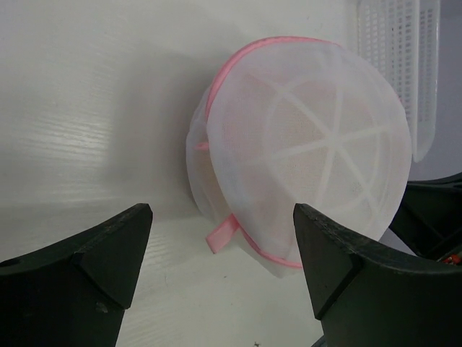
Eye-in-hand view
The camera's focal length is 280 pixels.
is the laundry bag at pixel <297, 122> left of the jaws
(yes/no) No
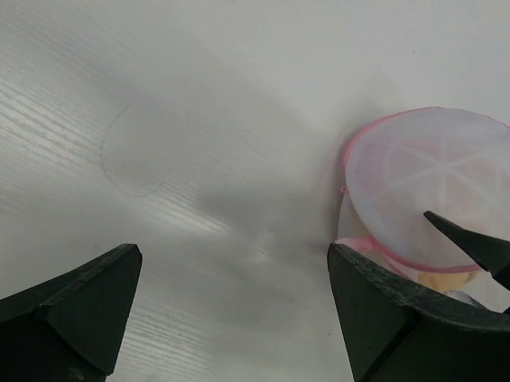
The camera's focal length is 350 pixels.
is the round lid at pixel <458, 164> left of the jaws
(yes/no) No
